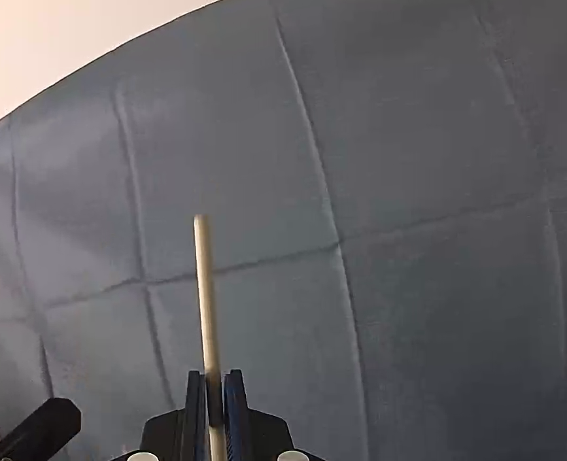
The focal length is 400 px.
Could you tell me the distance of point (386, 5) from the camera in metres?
0.366

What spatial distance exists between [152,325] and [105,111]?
26.2 cm

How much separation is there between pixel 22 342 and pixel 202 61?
440 millimetres

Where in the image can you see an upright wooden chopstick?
(208, 300)

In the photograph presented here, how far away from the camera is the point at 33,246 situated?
1.499 feet

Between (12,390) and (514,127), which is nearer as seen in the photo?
(514,127)

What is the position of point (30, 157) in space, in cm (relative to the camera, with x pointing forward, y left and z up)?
(47.0, 33.9, 11.1)

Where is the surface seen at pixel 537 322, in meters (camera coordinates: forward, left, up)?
(0.313, -0.241, -0.073)

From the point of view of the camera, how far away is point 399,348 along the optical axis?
1.128 ft

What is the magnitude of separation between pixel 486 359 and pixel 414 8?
1.133 feet

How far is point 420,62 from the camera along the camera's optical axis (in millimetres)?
356

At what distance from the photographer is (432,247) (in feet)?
1.128

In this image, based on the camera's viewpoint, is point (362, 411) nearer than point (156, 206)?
Yes

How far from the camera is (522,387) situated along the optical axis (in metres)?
0.311

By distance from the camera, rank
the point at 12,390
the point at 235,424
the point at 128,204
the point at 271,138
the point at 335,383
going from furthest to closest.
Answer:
the point at 12,390
the point at 128,204
the point at 271,138
the point at 335,383
the point at 235,424

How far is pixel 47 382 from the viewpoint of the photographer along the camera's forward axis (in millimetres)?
443

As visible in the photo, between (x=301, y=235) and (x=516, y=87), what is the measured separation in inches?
10.56

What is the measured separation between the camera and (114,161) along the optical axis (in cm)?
43.1
